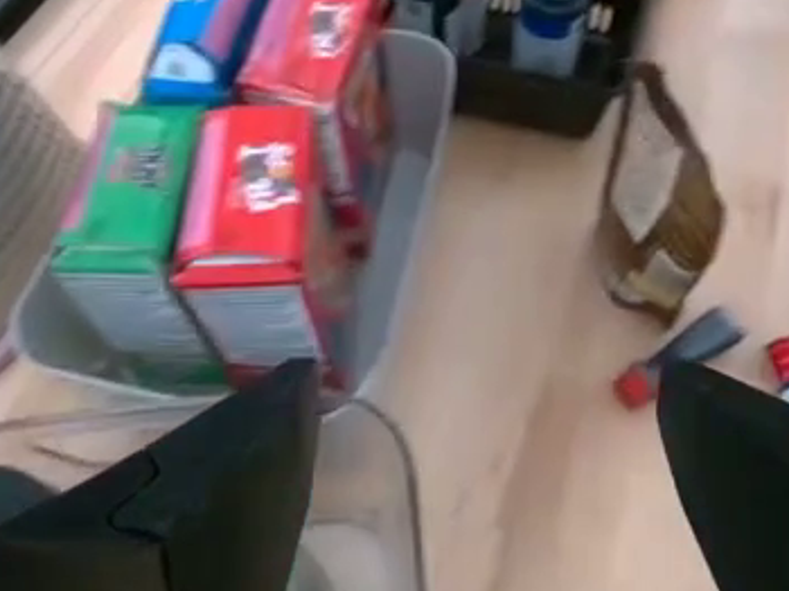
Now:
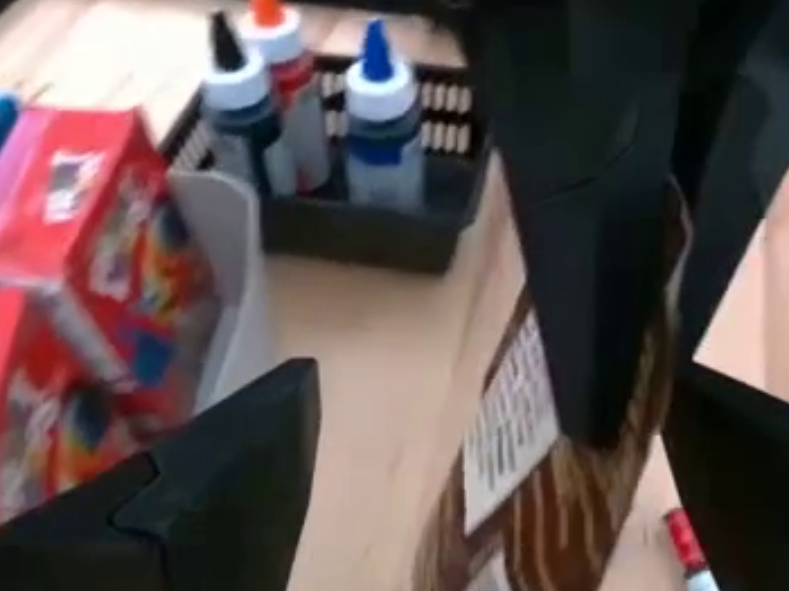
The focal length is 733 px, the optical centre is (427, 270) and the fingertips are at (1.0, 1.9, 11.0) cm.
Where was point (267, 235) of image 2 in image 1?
[458, 89]
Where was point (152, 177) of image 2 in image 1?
[375, 29]
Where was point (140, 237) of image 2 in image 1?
[366, 80]
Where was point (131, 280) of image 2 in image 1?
[360, 114]
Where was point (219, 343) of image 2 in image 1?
[398, 180]
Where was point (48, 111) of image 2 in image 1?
out of view
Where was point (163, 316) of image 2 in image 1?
[370, 149]
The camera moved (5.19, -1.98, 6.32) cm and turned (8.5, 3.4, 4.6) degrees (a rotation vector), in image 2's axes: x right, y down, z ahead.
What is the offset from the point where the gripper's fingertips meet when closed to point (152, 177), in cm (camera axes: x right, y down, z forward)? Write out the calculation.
Same point in image 1: (375, 29)
Lens distortion: small
Corrected for the turn = (375, 29) rotated by (-8.5, -3.4, -4.6) degrees = (319, 150)
Parallax in x = 319 − 152 = 167 px
Pixels from centre = 319 − 427 = -108 px
Depth = (focal length × move right − pixels from centre × move ahead) / parallax = (733 × 5.19 − (-108) × 6.32) / 167 = (3804.27 − (-682.56)) / 167 = 4486.83 / 167 = 26.9 cm
Right of the camera = (x − centre x) × depth / focal length = (152 − 427) × 26.9 / 733 = -10.1 cm
Down from the camera = (y − centre y) × depth / focal length = (177 − 270) × 26.9 / 733 = -3.4 cm
From the fingertips = (right, down, depth) − fingertips = (-10.1, -3.4, 26.9) − (1.0, 1.9, 11.0) = (-11.1, -5.3, 15.9) cm
Between the fingers? no
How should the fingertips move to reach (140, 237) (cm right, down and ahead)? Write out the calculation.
Same point in image 1: (366, 80)
Lens distortion: small
Corrected for the turn = (366, 80) rotated by (-8.5, -3.4, -4.6) degrees = (314, 199)
Parallax in x = 314 − 140 = 174 px
Pixels from centre = 314 − 427 = -113 px
Depth = (focal length × move right − pixels from centre × move ahead) / parallax = (733 × 5.19 − (-113) × 6.32) / 174 = (3804.27 − (-714.16)) / 174 = 4518.43 / 174 = 26.0 cm
Right of the camera = (x − centre x) × depth / focal length = (140 − 427) × 26.0 / 733 = -10.2 cm
Down from the camera = (y − centre y) × depth / focal length = (237 − 270) × 26.0 / 733 = -1.2 cm
From the fingertips = (right, down, depth) − fingertips = (-10.2, -1.2, 26.0) − (1.0, 1.9, 11.0) = (-11.2, -3.1, 15.0) cm
Between the fingers? no
